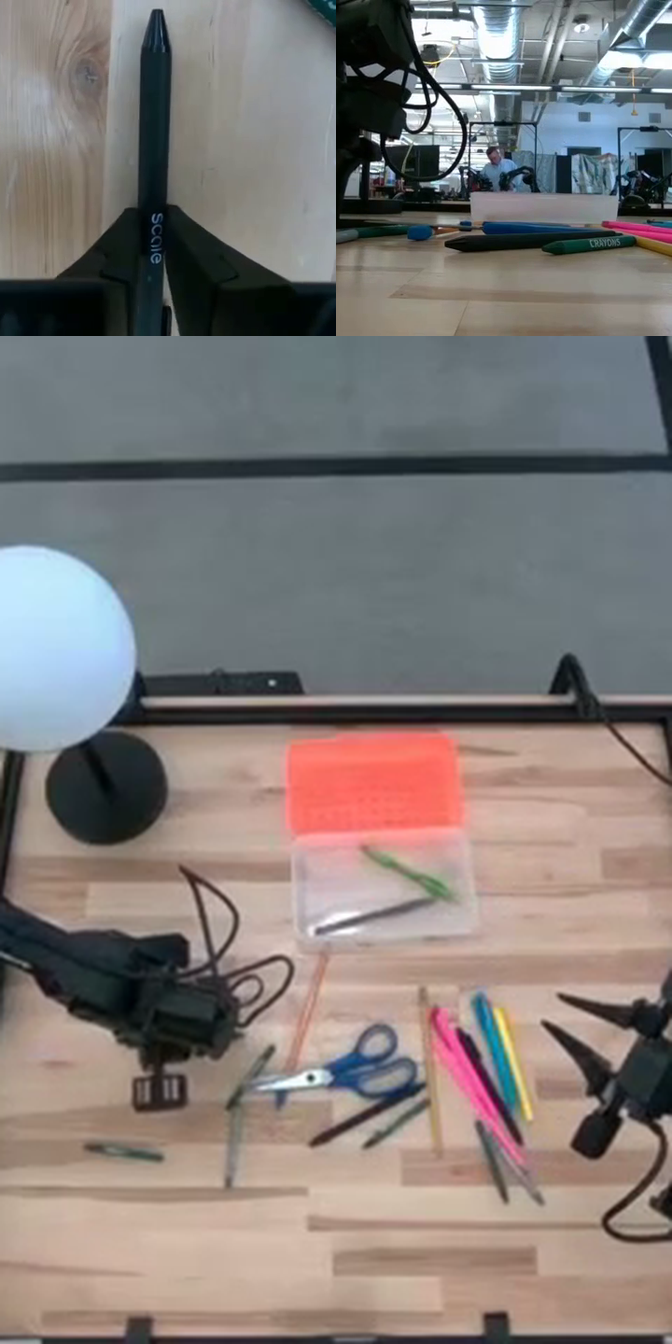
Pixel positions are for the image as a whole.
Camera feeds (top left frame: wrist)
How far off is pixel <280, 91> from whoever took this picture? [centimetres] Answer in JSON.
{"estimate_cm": 9}
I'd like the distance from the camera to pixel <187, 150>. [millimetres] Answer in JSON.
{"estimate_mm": 91}
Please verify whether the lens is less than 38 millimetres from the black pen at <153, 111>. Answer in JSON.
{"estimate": false}
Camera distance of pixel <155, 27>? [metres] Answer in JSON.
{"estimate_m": 0.08}
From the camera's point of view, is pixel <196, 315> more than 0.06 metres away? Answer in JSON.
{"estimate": true}
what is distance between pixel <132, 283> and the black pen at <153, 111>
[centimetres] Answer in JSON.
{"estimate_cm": 4}
